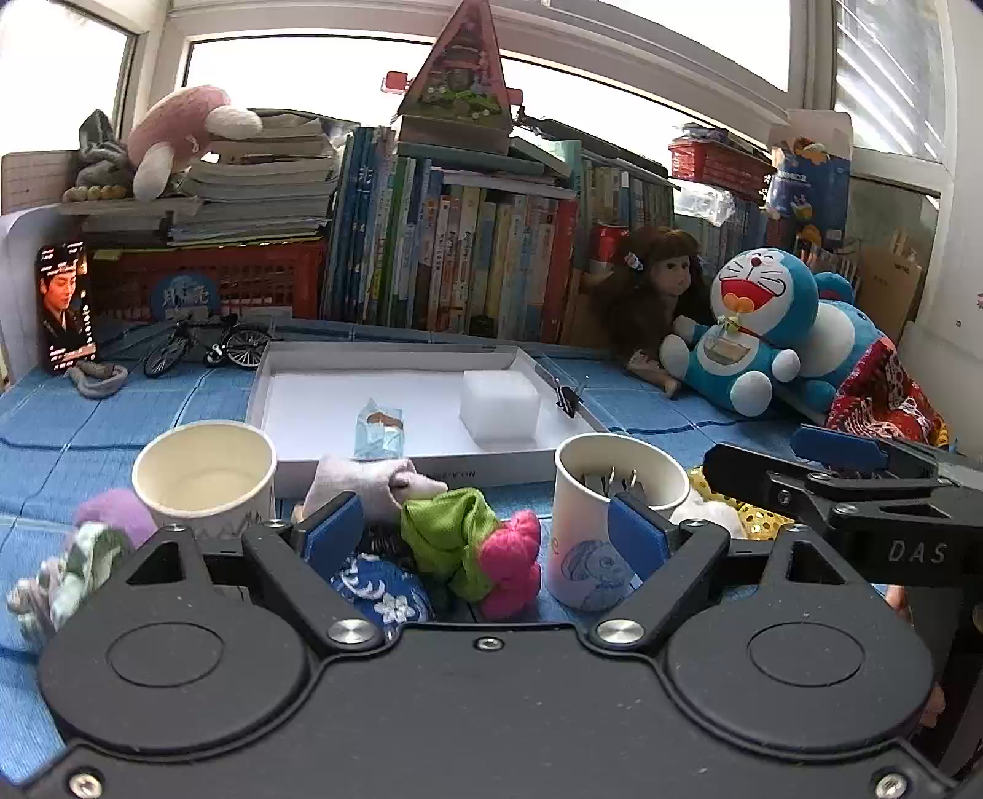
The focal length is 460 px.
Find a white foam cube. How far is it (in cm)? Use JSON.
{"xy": [499, 405], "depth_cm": 40.4}
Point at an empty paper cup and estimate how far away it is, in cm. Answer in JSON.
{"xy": [206, 470], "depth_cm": 21.5}
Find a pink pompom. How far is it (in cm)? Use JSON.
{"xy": [510, 562], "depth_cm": 21.6}
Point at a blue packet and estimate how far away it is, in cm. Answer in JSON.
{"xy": [378, 430], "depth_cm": 37.9}
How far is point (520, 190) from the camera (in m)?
0.636
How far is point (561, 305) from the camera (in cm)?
71.2
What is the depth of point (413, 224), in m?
0.611
